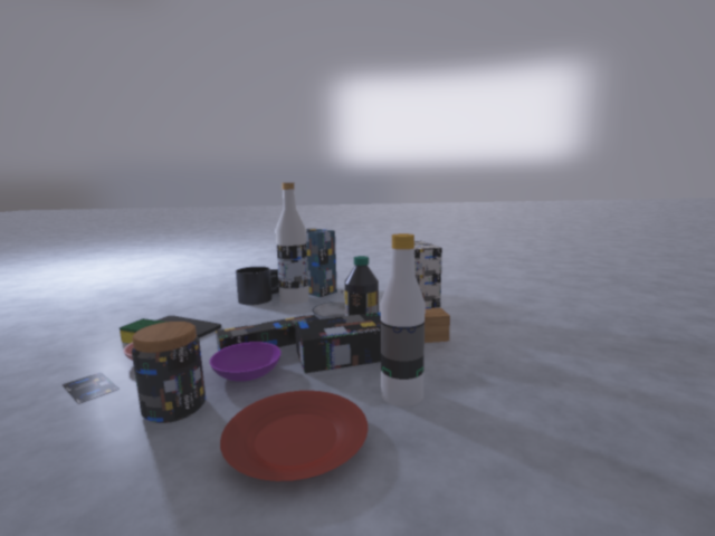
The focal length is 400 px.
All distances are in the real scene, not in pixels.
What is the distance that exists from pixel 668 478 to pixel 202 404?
546 mm

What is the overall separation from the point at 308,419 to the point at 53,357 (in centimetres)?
53.0

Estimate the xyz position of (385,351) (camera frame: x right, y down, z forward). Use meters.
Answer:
(0.038, 0.112, 0.535)

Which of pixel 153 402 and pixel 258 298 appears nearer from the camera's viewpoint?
pixel 153 402

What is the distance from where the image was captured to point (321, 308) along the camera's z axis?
901 millimetres

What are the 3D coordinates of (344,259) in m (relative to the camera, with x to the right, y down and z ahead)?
(-0.051, -0.033, 1.556)

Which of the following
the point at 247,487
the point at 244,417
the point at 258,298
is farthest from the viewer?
the point at 258,298

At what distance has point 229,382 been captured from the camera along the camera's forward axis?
0.614 m

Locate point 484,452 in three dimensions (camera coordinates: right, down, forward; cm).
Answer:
(14.3, 20.8, 44.5)

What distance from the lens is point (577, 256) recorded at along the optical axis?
1531 millimetres

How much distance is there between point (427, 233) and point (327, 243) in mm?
1293

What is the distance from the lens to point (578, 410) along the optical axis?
522mm

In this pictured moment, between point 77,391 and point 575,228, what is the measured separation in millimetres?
2499

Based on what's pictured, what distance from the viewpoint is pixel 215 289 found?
1151 millimetres

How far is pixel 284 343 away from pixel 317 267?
12.93 inches

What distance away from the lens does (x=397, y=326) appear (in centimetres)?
51.6

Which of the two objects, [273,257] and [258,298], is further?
[273,257]

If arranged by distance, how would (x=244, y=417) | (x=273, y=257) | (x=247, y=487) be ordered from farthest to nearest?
(x=273, y=257)
(x=244, y=417)
(x=247, y=487)

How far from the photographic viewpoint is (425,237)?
2.114m

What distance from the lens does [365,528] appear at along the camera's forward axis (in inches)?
13.82

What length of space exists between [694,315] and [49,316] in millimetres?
1471

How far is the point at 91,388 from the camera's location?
1.979ft

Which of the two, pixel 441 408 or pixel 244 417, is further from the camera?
pixel 441 408
